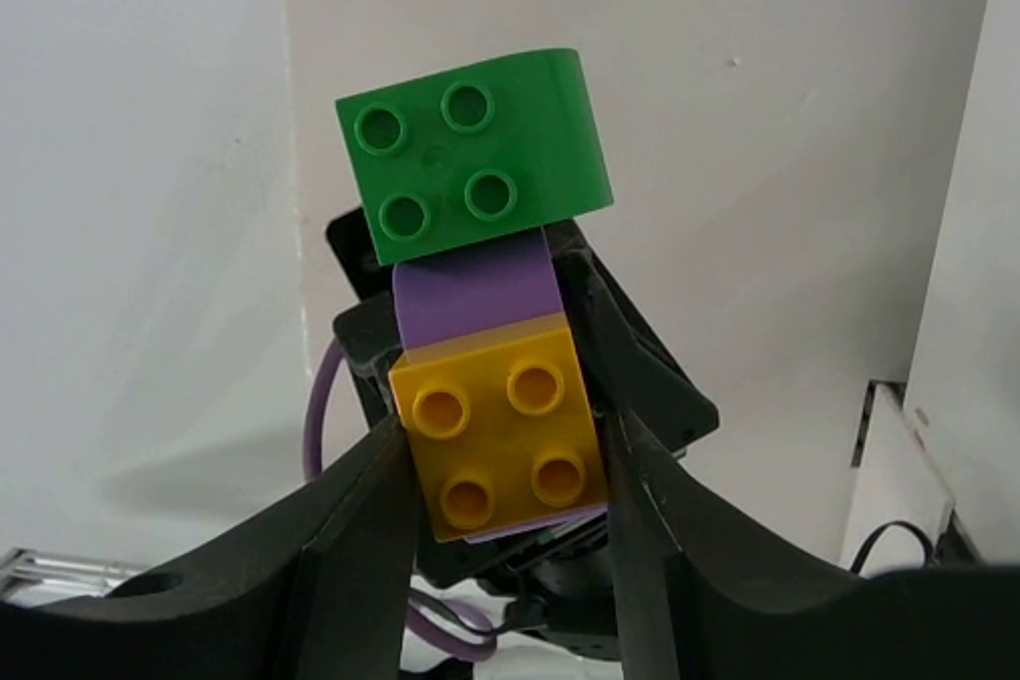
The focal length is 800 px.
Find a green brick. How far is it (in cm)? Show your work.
Location: (473, 153)
Edges: (360, 183), (591, 123)
Apparent size = √((591 − 360)² + (183 − 123)²) = 239 px
True size ≈ 4.4 cm
Depth = focal length × true size / apparent size = 800 × 4.4 / 239 = 14.7 cm
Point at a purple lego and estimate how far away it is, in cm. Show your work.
Location: (491, 284)
Edges: (394, 308), (552, 269)
Apparent size = √((552 − 394)² + (308 − 269)²) = 163 px
True size ≈ 3.0 cm
Depth = focal length × true size / apparent size = 800 × 3.0 / 163 = 14.7 cm
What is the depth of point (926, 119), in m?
0.646
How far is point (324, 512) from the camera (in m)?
0.094
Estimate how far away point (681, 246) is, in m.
0.703
